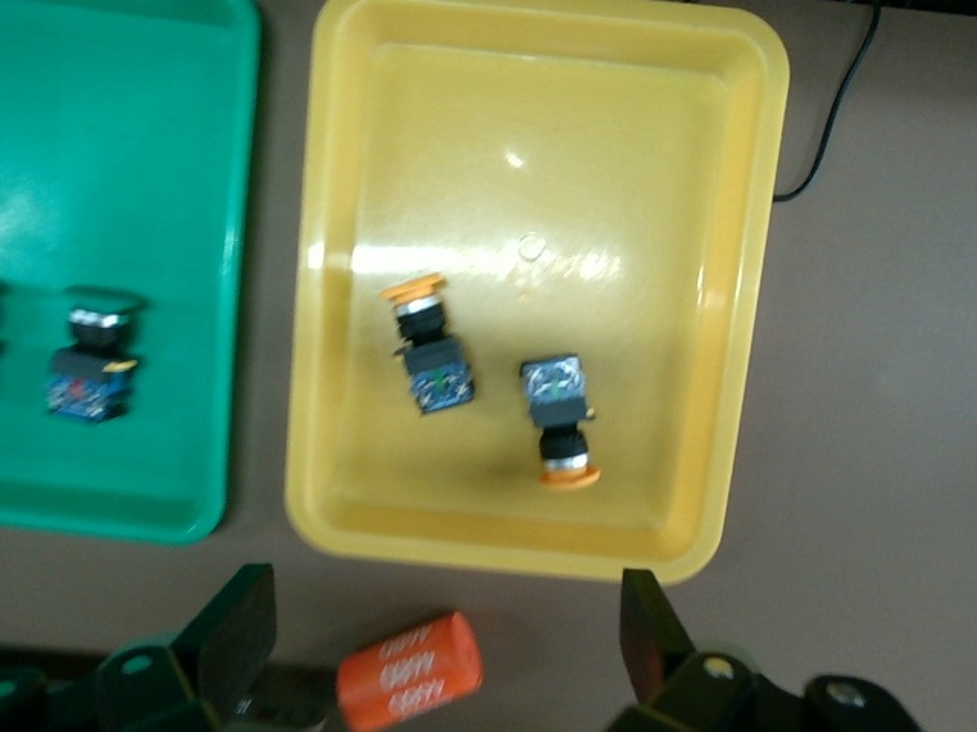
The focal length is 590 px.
In this image, the orange cylinder sits on the gripper's left.
In the wrist camera image, the vertical offset of the orange cylinder from the gripper's pointing line is fifteen centimetres down.
Along the gripper's pointing direction, the orange cylinder lies ahead of the fingertips by eighteen centimetres.
